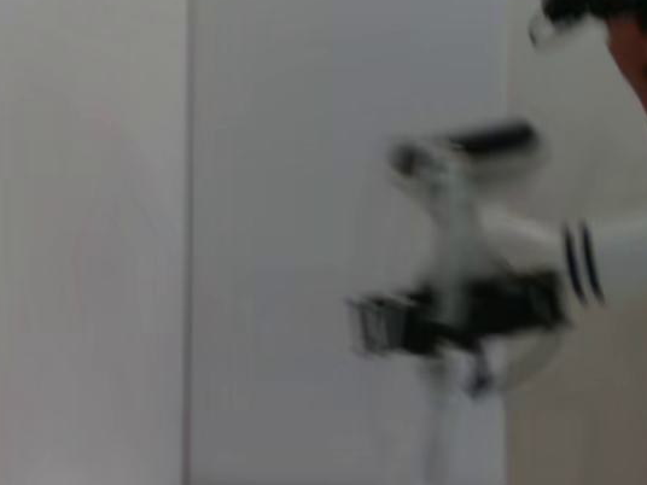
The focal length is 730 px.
Point (70, 28) lies at roughly 70.2cm from the camera.
Point (584, 397) sits 184.7cm from the camera.
The picture puts point (418, 385) at a depth of 89.6cm.
From point (124, 197) to point (245, 11) it is 31.0cm.
Checking point (124, 197) against point (228, 159), the farther from the camera turns out to be point (228, 159).
Point (245, 11) and point (75, 475) differ in depth, and the closer of them is point (75, 475).
The real-world distance between point (418, 385) and point (70, 28) is approximately 55.3cm.
